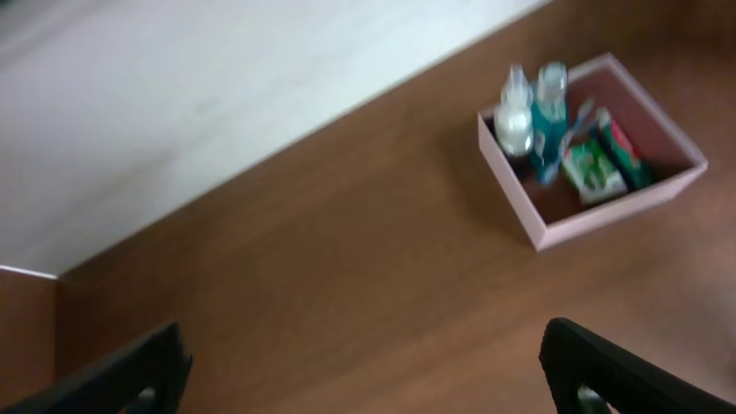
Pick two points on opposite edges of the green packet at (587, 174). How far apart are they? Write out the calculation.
Physical size ≈ 5.9 cm
Endpoints: (572, 183), (611, 162)
Apparent size = √((611 − 572)² + (183 − 162)²) = 44 px
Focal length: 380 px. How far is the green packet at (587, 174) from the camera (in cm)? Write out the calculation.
Distance = focal length × physical size ÷ apparent size = 380 × 5.9 ÷ 44 = 51.0 cm
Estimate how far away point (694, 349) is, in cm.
43.7
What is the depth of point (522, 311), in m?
0.506
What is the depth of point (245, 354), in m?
0.602
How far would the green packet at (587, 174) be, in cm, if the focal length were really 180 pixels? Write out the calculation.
Distance = focal length × physical size ÷ apparent size = 180 × 5.9 ÷ 44 = 24.1 cm
